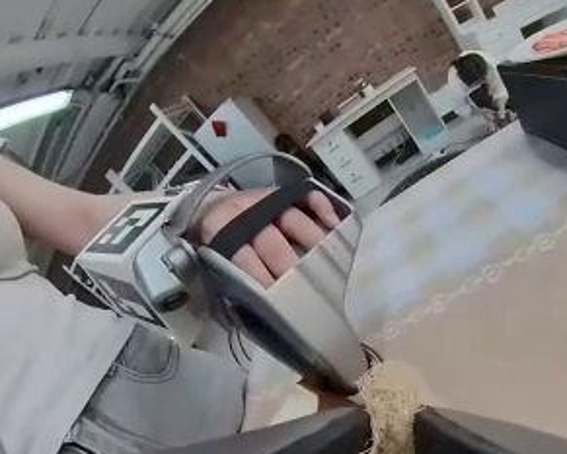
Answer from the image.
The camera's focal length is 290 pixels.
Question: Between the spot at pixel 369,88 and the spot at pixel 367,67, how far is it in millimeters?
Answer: around 252 mm

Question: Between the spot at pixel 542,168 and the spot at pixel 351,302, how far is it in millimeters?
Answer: around 256 mm

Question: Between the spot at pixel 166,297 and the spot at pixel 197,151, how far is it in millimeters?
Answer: around 3068 mm

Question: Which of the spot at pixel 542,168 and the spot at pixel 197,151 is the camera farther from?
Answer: the spot at pixel 197,151

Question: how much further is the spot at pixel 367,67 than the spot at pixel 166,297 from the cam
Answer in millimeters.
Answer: around 2605 mm

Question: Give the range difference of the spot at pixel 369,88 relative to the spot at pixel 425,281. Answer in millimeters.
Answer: around 2503 mm

